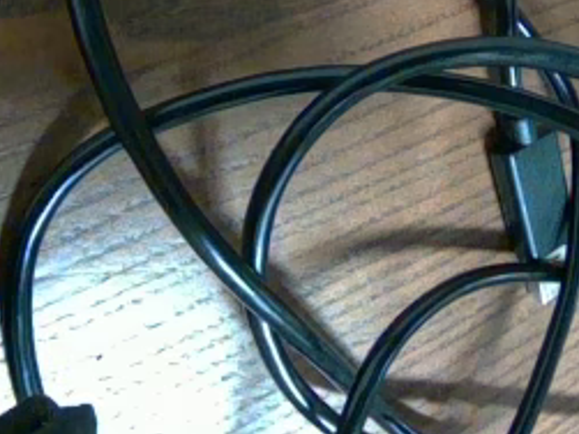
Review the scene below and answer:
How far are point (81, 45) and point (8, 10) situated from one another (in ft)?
0.039

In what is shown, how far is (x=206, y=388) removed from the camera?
0.143m

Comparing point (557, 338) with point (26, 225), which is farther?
point (557, 338)

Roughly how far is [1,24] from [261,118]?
4.5 centimetres

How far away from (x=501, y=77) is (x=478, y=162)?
0.019m

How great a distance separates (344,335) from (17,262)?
65 millimetres

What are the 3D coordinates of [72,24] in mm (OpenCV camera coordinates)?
(-33, -30, 117)

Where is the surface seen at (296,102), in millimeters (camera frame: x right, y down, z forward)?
(2, -21, 139)

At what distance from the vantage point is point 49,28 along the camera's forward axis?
0.120m

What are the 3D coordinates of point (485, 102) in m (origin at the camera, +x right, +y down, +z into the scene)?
(0.037, -0.021, 0.136)

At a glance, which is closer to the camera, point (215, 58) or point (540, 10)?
point (215, 58)

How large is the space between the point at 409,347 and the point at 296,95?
0.198 feet

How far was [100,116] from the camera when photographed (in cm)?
12.6

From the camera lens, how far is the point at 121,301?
0.133 metres

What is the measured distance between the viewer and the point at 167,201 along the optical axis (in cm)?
12.3

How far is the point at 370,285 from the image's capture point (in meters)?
0.154

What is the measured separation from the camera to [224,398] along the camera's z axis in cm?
14.5

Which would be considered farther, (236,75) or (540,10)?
(540,10)

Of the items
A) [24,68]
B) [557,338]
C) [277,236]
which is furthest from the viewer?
[557,338]

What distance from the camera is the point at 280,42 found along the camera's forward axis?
0.444 ft

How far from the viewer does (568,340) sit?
18.2cm

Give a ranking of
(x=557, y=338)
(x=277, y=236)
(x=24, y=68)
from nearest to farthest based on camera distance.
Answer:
(x=24, y=68) < (x=277, y=236) < (x=557, y=338)

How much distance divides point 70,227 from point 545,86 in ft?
0.340
